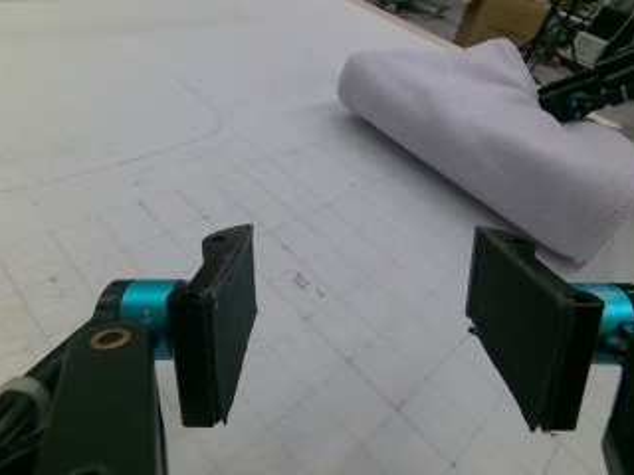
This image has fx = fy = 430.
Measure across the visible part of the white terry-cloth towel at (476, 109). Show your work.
True size ≈ 17.2 cm
Edges: (392, 51), (627, 213)
Size in the image = √((627 − 392)² + (213 − 51)²) = 285 px
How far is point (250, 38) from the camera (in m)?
0.382
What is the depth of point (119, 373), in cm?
6.0
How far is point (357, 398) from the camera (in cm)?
15.2
